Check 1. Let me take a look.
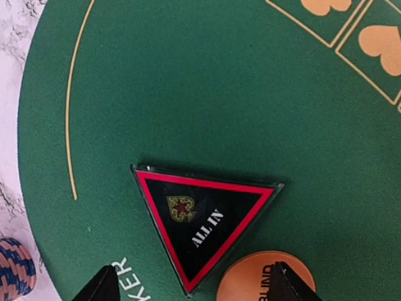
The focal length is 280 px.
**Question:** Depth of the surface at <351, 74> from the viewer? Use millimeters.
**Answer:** 126

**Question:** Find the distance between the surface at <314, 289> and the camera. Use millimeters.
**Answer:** 121

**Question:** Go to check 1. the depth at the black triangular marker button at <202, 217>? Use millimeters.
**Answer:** 124

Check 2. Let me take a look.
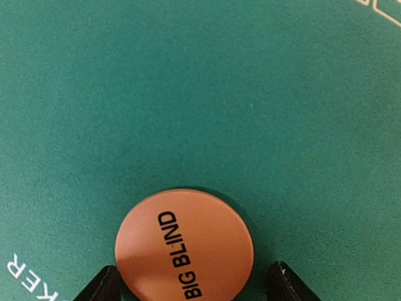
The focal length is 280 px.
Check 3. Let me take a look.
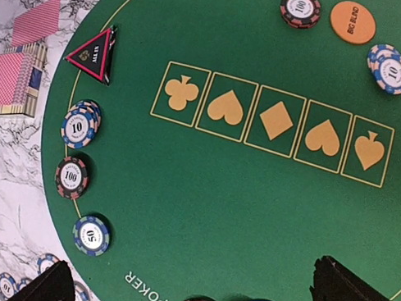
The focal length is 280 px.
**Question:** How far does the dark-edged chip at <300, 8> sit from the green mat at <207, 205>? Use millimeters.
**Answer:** 204

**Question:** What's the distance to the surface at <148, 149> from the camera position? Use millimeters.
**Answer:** 258

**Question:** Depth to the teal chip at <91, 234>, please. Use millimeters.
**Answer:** 252

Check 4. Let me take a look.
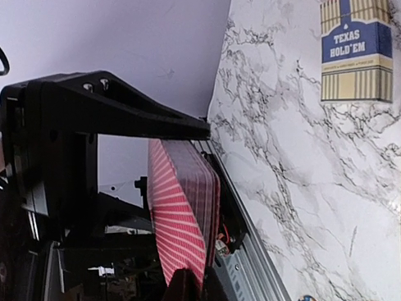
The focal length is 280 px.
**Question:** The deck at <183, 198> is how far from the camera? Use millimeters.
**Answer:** 99

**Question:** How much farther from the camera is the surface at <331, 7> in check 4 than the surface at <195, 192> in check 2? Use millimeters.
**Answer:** 112

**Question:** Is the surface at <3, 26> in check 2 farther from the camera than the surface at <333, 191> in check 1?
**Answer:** no

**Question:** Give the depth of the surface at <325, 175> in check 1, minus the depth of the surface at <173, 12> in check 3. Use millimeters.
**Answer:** -145

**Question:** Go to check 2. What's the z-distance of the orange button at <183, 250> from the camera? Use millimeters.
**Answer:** 91

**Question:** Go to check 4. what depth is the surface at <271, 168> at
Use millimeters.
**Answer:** 346

